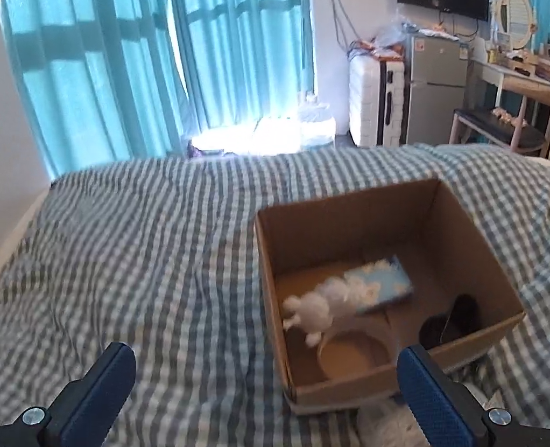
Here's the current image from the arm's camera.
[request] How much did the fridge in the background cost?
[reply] The photo can't tell what the fridge cost.
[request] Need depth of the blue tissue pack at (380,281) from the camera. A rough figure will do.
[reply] Roughly 35 centimetres.
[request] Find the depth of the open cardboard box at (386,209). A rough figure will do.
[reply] Roughly 37 centimetres.
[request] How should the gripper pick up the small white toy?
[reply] Close on it gently around its body so that it isn't squashed.
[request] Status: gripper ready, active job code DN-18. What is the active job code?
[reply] DN-18
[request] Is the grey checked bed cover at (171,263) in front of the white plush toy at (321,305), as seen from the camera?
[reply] No.
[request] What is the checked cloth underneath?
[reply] The checked cloth is under the open carton.
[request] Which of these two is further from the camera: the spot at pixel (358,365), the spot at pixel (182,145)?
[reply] The spot at pixel (182,145).
